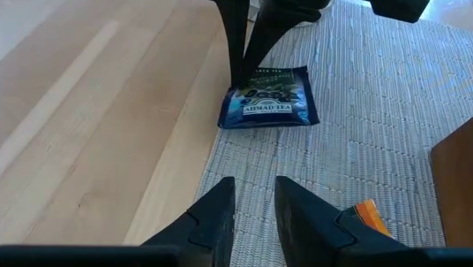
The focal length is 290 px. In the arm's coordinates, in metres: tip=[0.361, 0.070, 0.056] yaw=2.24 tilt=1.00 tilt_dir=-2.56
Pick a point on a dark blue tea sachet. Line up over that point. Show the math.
Dark blue tea sachet: at (268, 102)
Spot straight below the gripper: (236, 240)
Offset right in the picture ≈ 0.024 m
Offset up in the picture ≈ 0.098 m
Picture right, in the arm's axes = (cos(yaw), sin(yaw)) = (cos(2.24), sin(2.24)) = (-0.620, 0.784)
Picture up, in the arm's axes = (-sin(yaw), cos(yaw)) = (-0.784, -0.620)
Move = offset right · picture right + offset up · picture up = 0.024 · (-0.620, 0.784) + 0.098 · (-0.784, -0.620) = (-0.092, -0.042) m
New position = tip + move = (0.361, 0.070) + (-0.092, -0.042) = (0.269, 0.028) m
Length of the move = √((-0.092)² + (-0.042)²) = 0.101 m
Already lined up (within 0.02 m)? 0.101 ≥ 0.02, so no
